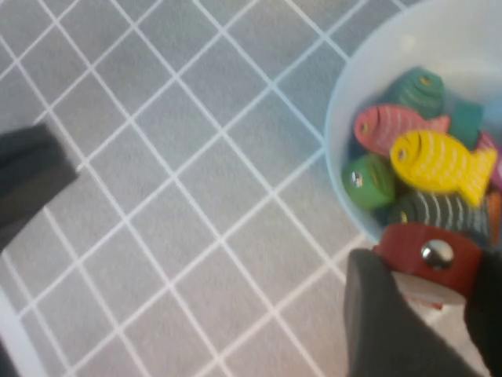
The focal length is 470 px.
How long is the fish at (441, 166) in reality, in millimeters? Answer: 42 mm.
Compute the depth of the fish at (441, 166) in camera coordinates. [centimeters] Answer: Around 20 cm.
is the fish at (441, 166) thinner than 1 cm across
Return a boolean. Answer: False
